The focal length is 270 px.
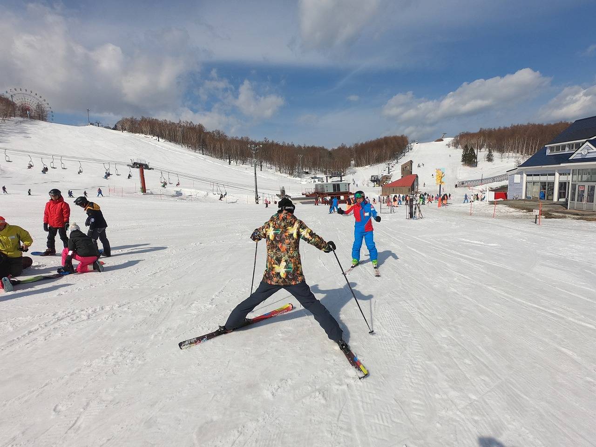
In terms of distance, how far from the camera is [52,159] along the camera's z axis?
39.9 m

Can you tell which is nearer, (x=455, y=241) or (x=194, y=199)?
(x=455, y=241)

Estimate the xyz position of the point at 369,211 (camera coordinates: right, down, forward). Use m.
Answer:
(1.53, -0.26, 5.77)

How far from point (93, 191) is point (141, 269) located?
29.4m

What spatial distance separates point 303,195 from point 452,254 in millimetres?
32963

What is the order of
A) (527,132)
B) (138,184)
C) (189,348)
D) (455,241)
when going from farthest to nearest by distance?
(527,132) > (138,184) > (455,241) > (189,348)

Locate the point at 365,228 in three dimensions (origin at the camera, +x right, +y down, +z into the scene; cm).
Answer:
(146, 11, 589)

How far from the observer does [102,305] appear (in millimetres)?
4051

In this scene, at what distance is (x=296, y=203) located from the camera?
30.7m

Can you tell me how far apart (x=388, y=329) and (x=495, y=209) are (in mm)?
20526

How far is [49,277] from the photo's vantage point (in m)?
5.13

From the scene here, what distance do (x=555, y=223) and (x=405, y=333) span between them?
47.6 feet

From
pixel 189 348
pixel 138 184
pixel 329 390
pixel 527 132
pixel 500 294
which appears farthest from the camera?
pixel 527 132

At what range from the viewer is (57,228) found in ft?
21.4

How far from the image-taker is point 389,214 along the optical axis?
18797 mm

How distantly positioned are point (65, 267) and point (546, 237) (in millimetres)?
13746

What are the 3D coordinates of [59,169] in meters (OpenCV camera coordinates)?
(-32.72, -7.39, 37.25)

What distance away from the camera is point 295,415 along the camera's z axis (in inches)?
84.7

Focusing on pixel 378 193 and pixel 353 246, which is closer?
pixel 353 246

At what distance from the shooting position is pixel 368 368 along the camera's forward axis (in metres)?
2.69

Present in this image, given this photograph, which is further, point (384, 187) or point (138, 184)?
point (384, 187)

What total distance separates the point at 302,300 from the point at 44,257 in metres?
7.54

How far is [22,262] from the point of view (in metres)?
5.18
